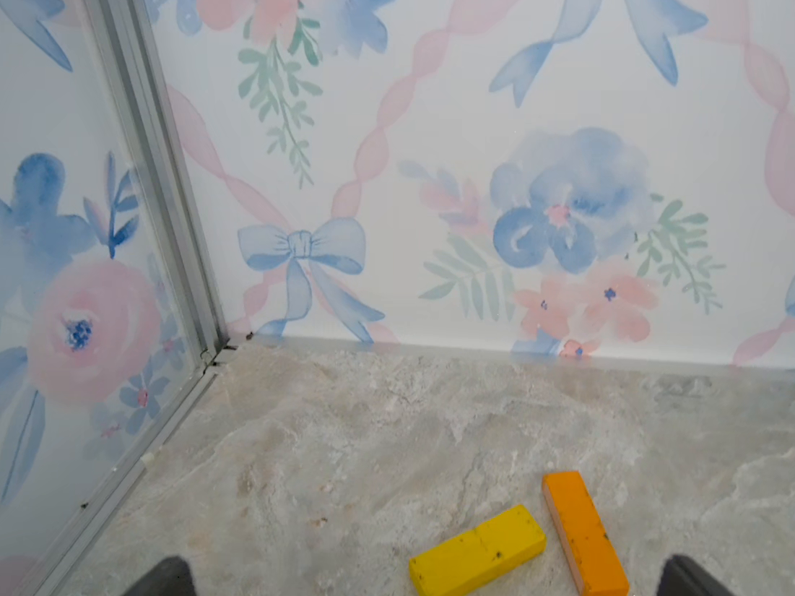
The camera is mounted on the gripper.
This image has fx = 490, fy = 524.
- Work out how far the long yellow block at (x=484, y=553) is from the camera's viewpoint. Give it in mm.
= 320
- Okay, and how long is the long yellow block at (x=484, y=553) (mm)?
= 91
